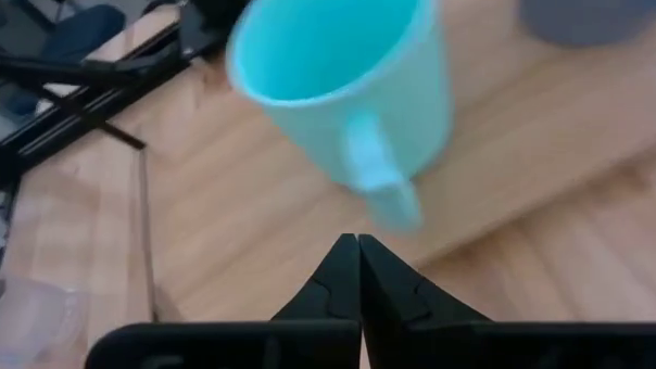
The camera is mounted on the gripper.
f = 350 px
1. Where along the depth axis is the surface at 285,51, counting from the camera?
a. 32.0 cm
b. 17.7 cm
b. 17.7 cm
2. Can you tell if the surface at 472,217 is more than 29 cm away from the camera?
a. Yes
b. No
b. No
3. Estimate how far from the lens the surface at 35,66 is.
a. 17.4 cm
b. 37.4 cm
b. 37.4 cm
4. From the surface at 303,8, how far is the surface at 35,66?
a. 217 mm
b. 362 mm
b. 362 mm
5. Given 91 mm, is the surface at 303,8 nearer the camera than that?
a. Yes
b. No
b. No
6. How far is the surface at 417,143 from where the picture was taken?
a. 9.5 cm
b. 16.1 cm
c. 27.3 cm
b. 16.1 cm
